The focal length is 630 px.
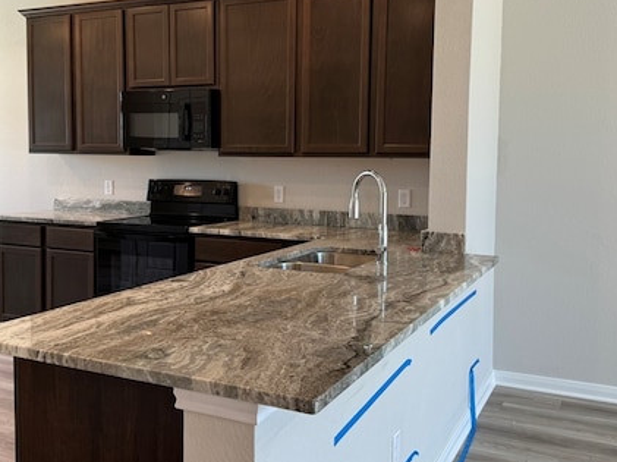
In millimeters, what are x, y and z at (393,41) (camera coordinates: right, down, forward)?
(475, -1060, 3512)

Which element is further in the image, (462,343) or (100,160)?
(100,160)

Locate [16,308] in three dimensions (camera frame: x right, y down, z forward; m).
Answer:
(-2.10, 0.56, 4.49)

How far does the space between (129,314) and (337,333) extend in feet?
1.80

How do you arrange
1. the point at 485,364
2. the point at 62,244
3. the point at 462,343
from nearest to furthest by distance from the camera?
the point at 462,343 < the point at 485,364 < the point at 62,244

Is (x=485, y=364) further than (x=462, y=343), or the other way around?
(x=485, y=364)

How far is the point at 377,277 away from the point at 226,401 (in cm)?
116

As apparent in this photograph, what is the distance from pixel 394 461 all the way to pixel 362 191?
2195 mm

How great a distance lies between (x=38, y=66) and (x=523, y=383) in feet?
12.8

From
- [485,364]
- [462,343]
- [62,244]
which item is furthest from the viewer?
[62,244]

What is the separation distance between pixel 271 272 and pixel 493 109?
1.81 meters

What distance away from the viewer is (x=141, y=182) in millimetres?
4723

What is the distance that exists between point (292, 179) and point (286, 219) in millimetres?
268

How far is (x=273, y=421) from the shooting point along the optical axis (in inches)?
49.3

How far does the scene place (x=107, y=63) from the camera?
4.28 metres

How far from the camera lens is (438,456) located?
2.61 metres

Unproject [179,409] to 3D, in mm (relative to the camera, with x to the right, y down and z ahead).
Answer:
(-266, 367, 1308)

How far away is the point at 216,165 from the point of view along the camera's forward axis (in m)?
4.43

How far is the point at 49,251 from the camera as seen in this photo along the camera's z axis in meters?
4.26

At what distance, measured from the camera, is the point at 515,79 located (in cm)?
357

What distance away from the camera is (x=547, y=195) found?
11.7 feet

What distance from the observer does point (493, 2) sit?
330 cm

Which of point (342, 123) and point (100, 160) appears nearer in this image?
point (342, 123)
